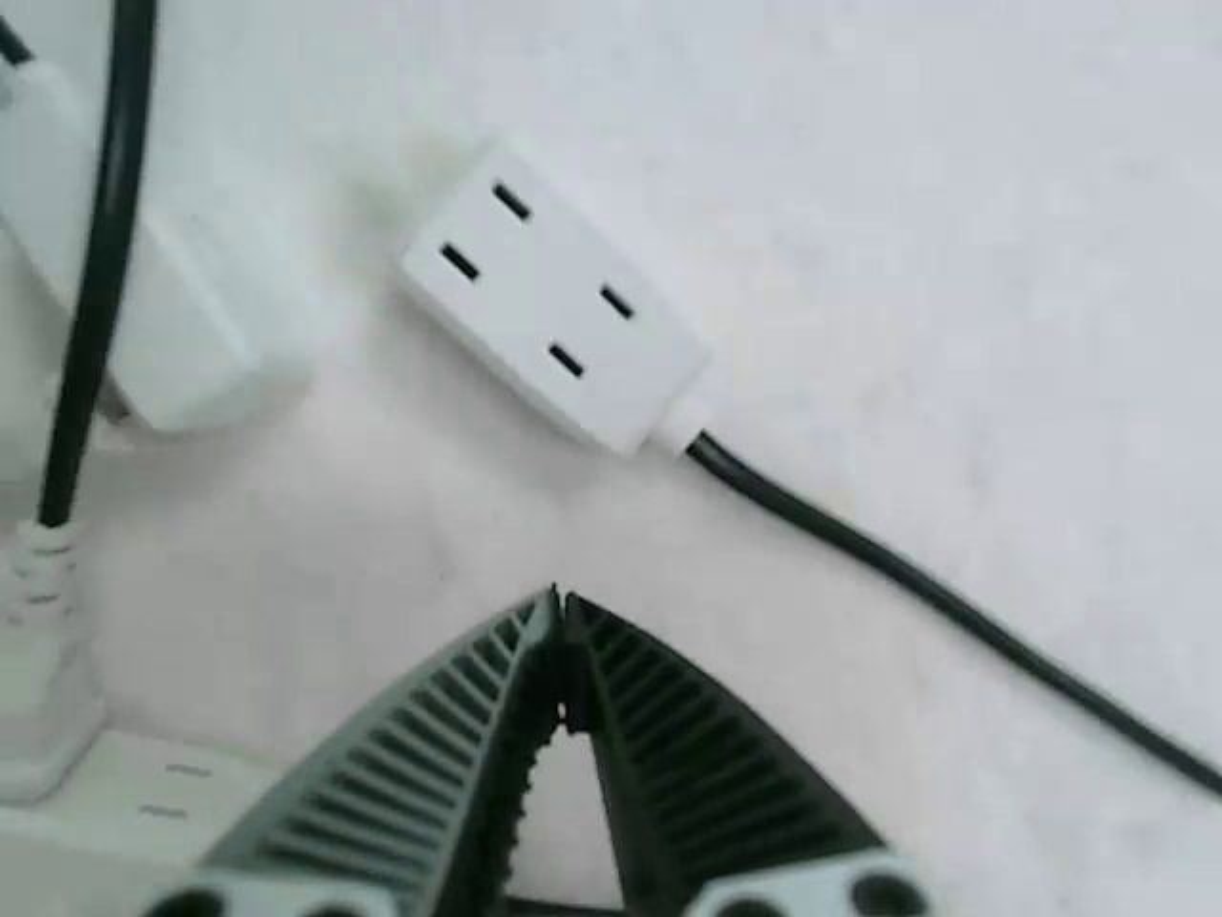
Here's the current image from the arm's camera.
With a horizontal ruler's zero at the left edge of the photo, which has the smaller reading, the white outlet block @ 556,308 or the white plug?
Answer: the white plug
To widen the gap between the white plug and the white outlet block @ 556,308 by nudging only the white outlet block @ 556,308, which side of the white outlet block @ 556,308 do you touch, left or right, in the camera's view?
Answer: left
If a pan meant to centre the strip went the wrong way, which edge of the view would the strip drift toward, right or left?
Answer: left
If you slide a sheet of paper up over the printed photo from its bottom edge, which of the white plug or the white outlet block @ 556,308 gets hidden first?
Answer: the white plug
